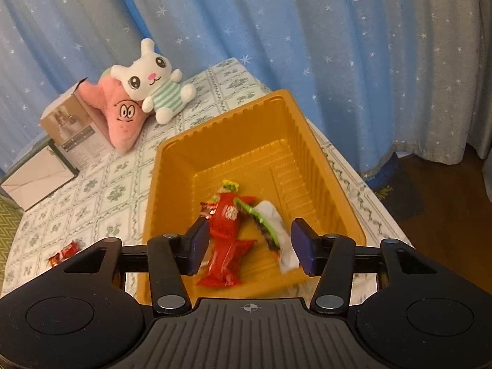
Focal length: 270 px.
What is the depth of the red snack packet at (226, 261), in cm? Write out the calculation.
Real size ≈ 3.2 cm
Edge pixels: (211, 256), (240, 267)
Size in pixels = sqrt((240 - 211)^2 + (267 - 256)^2) = 31 px
Depth = focal length * real size / size in pixels = 270 * 3.2 / 31 = 27.9 cm
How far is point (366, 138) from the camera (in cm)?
98.2
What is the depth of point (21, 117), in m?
0.83
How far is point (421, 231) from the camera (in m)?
0.89
